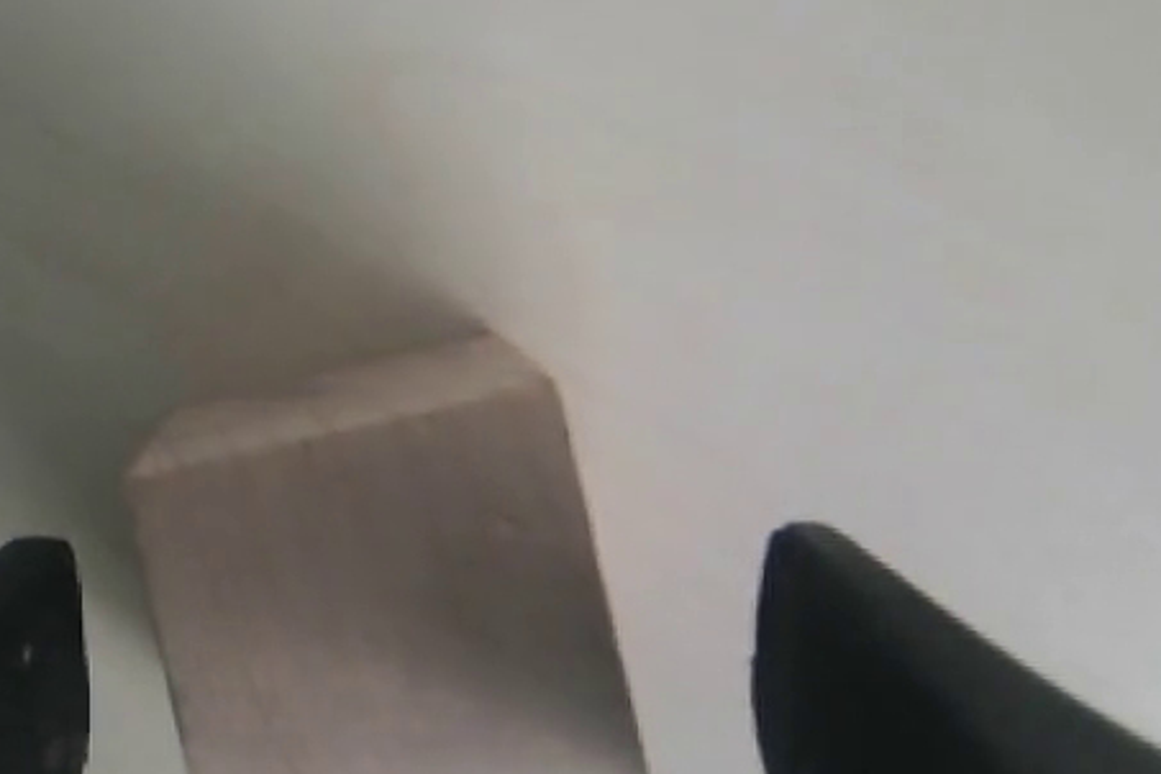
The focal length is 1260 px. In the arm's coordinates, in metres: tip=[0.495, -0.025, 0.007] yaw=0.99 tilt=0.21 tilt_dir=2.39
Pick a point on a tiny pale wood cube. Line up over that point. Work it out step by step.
Tiny pale wood cube: at (372, 565)
Where the gripper would land: (421, 630)
Offset right in the image: about -0.006 m
Offset up in the image: about 0.011 m
Image right, in the arm's axes = (cos(yaw), sin(yaw)) = (cos(0.99), sin(0.99)) = (0.549, 0.836)
Image up, in the arm's axes = (-sin(yaw), cos(yaw)) = (-0.836, 0.549)
Move = offset right * image right + offset up * image up = -0.006 * (0.549, 0.836) + 0.011 * (-0.836, 0.549) = (-0.012, 0.001) m
Target = tip + move = (0.495, -0.025) + (-0.012, 0.001) = (0.483, -0.024) m
Length of the move = sqrt((-0.012)^2 + 0.001^2) = 0.012 m
Lined up before moving (within 0.02 m)? 0.012 < 0.02, so yes
